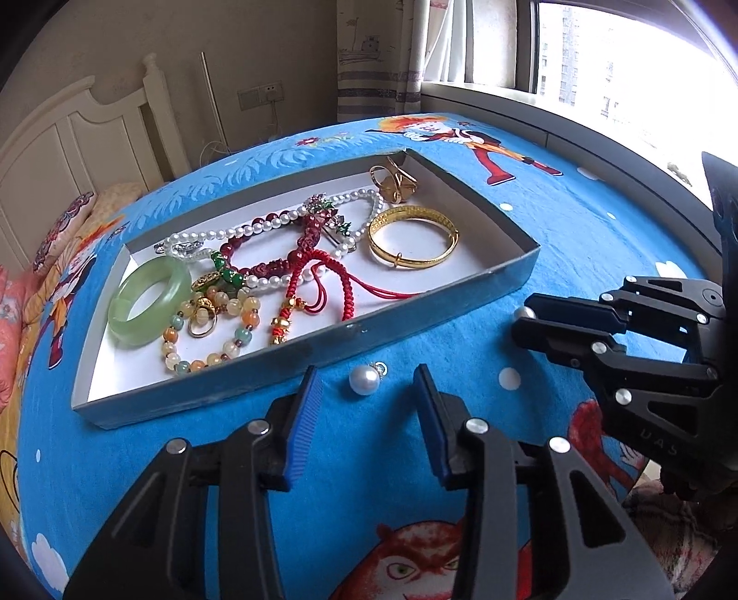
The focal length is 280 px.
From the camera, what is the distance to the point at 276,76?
793 millimetres

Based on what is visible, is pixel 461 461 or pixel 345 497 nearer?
pixel 461 461

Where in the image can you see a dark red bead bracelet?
(281,265)

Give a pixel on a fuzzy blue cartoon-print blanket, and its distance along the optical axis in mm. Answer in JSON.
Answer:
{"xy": [576, 221], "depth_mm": 210}

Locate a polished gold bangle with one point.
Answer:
(413, 237)

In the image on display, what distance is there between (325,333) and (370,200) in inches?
6.26

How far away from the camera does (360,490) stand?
3.88 inches

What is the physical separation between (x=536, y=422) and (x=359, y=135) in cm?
43.3

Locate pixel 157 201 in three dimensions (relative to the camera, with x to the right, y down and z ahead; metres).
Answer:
(-0.325, -0.159, 0.330)

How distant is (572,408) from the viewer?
0.358 ft

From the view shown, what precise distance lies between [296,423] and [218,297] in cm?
11.3

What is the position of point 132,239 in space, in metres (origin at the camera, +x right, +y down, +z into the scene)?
(-0.222, -0.061, 0.193)

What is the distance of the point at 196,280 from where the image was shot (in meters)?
0.18

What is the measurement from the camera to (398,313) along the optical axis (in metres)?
0.12

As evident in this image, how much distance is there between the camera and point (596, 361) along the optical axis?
89mm

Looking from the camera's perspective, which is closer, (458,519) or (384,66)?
(458,519)

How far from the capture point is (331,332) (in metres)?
0.12

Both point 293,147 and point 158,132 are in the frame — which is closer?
point 293,147

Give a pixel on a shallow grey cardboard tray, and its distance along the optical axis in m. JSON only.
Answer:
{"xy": [485, 286], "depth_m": 0.137}

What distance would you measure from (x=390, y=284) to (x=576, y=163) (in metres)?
0.41

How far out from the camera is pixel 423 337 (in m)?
0.14

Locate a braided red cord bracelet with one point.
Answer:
[322,281]
